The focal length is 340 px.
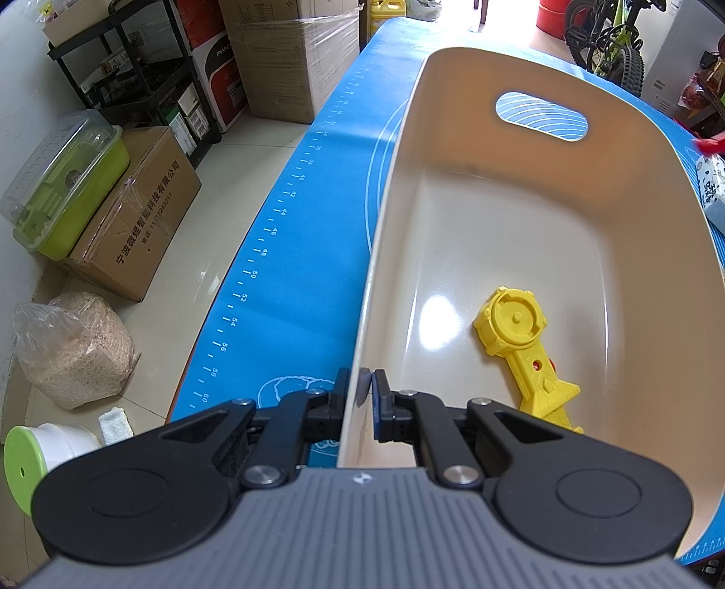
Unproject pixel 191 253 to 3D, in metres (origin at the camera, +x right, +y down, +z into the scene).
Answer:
(-0.443, -0.114, 0.786)

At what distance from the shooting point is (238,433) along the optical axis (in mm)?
75

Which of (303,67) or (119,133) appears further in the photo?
(303,67)

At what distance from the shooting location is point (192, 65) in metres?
0.683

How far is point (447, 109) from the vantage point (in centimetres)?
23.2

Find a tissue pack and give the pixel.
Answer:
[714,190]

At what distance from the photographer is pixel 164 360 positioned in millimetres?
679

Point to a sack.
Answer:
[72,349]

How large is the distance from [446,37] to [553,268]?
16.38 inches

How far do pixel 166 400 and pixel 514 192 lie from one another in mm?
762

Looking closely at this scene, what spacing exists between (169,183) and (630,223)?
910mm

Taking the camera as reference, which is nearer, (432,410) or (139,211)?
(432,410)

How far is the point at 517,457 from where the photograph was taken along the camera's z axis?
6.1 cm

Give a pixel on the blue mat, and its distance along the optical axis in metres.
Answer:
(289, 254), 0.254 metres

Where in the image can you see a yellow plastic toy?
(521, 344)

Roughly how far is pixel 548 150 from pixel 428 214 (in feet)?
0.413

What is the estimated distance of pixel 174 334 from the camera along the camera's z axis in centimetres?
70.3

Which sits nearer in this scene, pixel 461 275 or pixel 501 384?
pixel 501 384

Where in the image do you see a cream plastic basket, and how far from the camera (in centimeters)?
(643, 190), 19.1 centimeters

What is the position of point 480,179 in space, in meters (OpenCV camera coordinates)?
(0.103, -0.104, 0.275)

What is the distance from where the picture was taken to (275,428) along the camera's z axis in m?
0.077

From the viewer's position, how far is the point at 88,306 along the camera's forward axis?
0.583m

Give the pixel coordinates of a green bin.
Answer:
(63, 195)
